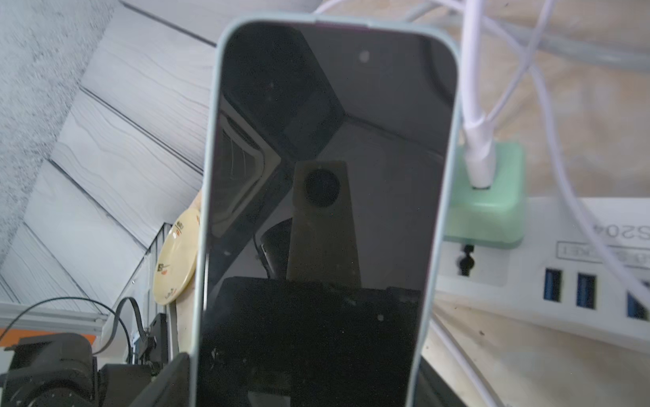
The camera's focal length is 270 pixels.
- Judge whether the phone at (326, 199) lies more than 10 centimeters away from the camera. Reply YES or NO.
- NO.
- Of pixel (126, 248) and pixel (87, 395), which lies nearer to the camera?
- Pixel (87, 395).
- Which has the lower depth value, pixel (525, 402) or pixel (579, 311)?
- Pixel (579, 311).
